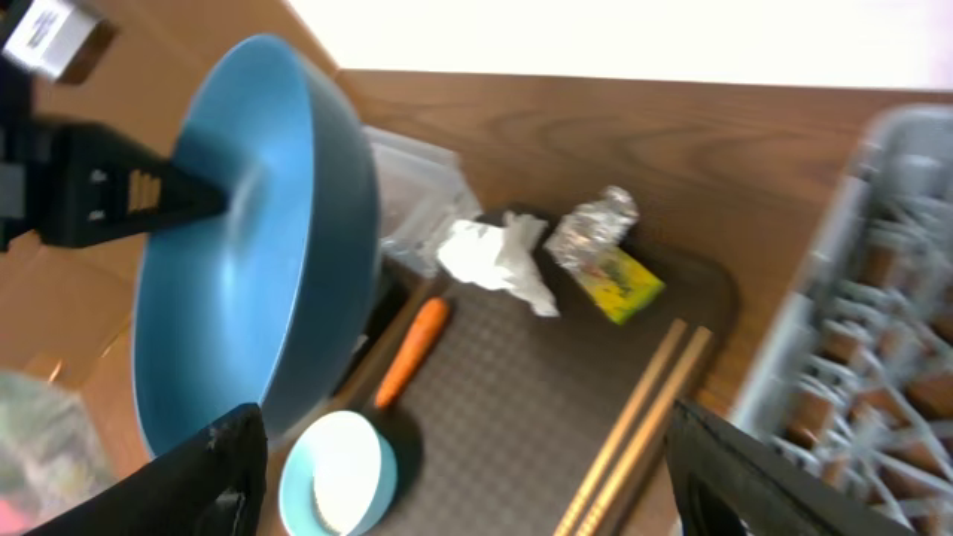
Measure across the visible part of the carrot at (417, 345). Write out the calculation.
Physical span ≈ 13.0 cm
Opposite edges: (385, 408), (441, 298)
Span in pixels = √((441 − 385)² + (408 − 298)²) = 123 px
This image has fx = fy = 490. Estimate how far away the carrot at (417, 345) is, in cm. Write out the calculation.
Depth = focal length × physical span ÷ span in pixels = 490 × 13.0 ÷ 123 = 51.8 cm
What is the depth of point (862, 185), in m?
0.318
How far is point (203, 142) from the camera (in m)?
0.288
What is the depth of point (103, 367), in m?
0.862
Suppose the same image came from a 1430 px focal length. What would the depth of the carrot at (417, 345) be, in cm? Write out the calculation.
Depth = focal length × physical span ÷ span in pixels = 1430 × 13.0 ÷ 123 = 151.1 cm
